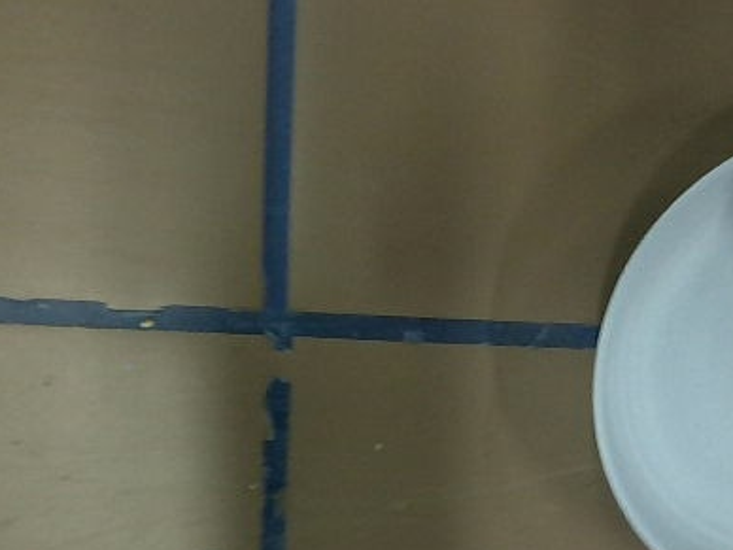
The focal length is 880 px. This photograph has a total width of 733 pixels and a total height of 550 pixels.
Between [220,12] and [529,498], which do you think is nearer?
[220,12]

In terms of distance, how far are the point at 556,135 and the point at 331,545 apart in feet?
0.613

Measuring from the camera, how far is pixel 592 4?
0.326m

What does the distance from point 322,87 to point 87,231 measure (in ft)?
0.332

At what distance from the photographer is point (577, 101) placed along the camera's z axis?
33.3 cm

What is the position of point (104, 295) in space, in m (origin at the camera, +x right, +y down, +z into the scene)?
(-0.097, 0.008, 0.334)

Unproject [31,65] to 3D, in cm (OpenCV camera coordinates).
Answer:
(-11.9, -7.4, 31.8)

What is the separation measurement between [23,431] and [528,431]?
0.643 feet

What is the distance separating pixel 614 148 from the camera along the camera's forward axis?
1.108 feet

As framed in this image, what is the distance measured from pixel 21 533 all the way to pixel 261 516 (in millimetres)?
91

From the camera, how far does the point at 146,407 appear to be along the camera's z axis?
1.123 feet

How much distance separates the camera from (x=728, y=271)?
1.131 feet

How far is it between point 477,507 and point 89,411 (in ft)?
0.517

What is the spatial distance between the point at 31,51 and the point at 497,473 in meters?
0.239

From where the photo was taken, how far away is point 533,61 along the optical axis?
329 millimetres

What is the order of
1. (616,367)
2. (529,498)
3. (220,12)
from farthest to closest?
(529,498) > (616,367) > (220,12)

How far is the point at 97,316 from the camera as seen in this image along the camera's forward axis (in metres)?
0.335

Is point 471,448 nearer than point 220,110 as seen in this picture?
No

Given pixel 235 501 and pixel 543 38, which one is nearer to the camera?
pixel 543 38

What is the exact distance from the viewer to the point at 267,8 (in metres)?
0.319

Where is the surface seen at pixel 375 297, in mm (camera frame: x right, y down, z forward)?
(3, 9, 341)

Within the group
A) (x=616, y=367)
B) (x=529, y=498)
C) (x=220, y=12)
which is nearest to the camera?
(x=220, y=12)

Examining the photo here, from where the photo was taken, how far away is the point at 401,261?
339mm
